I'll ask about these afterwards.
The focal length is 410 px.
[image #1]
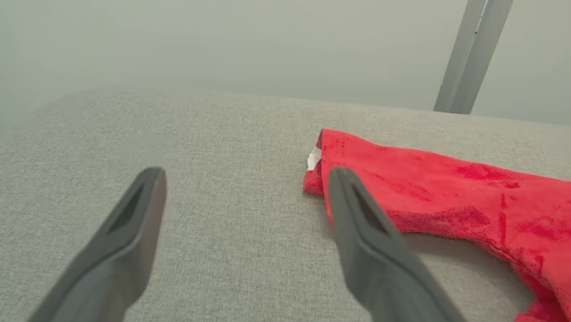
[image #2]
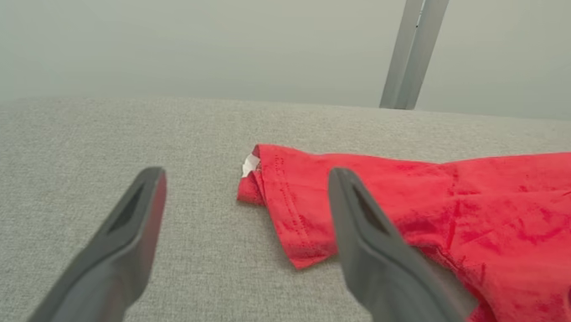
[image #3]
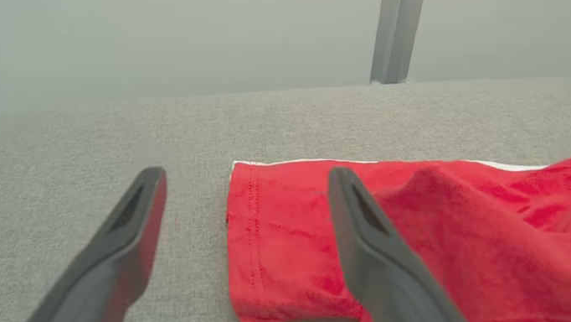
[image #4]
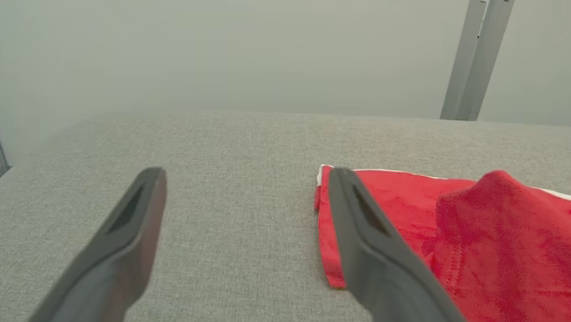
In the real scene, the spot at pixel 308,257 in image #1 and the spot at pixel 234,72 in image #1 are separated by 577 mm, point to point.
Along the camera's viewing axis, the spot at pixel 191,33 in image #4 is 743 mm out.
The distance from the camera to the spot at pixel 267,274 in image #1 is 255 mm.
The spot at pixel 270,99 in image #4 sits 812 mm from the camera.
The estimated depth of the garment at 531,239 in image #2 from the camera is 259 mm.
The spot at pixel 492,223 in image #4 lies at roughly 244 mm from the camera.
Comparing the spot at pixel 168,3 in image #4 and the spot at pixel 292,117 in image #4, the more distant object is the spot at pixel 168,3 in image #4.
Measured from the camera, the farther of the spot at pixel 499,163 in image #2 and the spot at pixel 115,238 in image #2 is the spot at pixel 499,163 in image #2.
